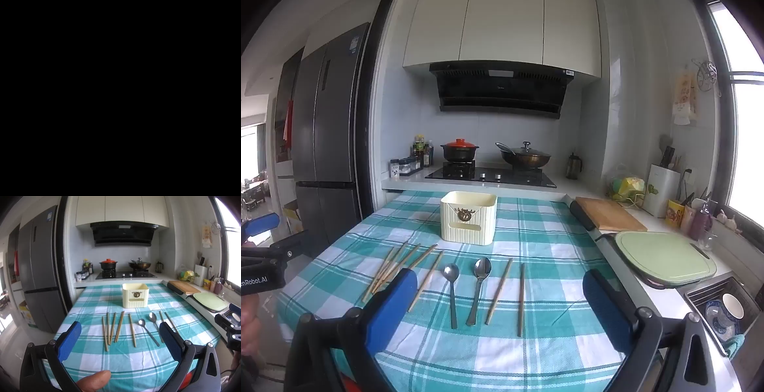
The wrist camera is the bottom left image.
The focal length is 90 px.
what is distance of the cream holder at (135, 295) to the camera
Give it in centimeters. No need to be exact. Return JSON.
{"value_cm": 55}

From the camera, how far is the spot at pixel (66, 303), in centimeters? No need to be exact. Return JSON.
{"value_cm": 97}

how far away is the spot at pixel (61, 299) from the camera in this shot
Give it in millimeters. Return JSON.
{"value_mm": 944}

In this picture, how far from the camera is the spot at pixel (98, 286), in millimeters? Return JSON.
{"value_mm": 966}

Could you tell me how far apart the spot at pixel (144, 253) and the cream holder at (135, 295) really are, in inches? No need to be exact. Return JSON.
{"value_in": 45}

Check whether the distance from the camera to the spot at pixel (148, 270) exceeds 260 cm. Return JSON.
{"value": false}

